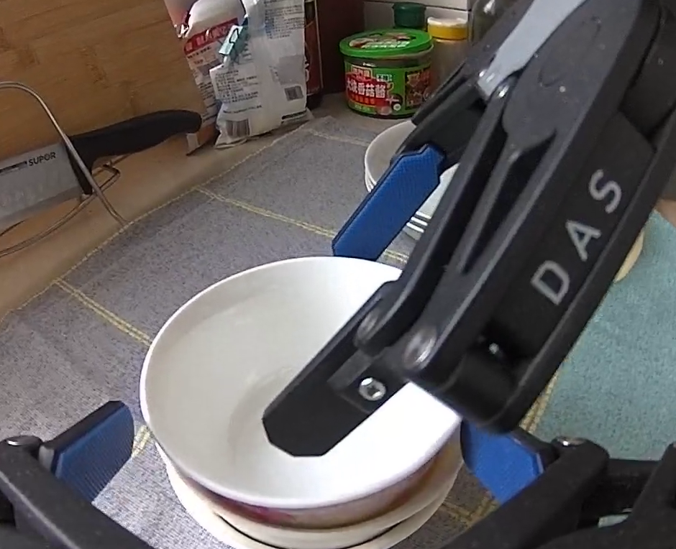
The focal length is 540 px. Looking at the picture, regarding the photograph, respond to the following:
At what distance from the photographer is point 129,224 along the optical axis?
0.39 m

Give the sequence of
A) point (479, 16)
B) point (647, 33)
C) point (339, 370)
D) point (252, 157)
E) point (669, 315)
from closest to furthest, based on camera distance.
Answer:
point (647, 33)
point (339, 370)
point (669, 315)
point (252, 157)
point (479, 16)

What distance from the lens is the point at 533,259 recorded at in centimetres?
6.9

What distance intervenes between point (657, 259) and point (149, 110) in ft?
1.39

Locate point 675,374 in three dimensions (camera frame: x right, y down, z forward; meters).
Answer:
(0.198, 0.057, 0.264)

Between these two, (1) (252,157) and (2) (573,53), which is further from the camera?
(1) (252,157)

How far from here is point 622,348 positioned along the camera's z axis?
0.28 metres

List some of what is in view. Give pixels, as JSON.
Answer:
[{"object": "wire rack", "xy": [15, 179]}, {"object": "white bowl", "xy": [295, 366]}]

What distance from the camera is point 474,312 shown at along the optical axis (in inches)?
2.65

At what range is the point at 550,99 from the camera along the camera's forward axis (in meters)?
0.08

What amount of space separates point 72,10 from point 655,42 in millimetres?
423

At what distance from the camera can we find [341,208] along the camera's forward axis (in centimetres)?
41.4

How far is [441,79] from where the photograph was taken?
1.922 feet

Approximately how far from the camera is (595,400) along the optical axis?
0.840 feet

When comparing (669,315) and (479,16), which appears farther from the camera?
(479,16)

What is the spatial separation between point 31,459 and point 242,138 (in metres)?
0.48

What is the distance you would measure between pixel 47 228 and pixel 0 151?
0.364ft

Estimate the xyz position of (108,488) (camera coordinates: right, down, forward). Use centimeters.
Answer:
(-10.7, 10.2, 22.2)
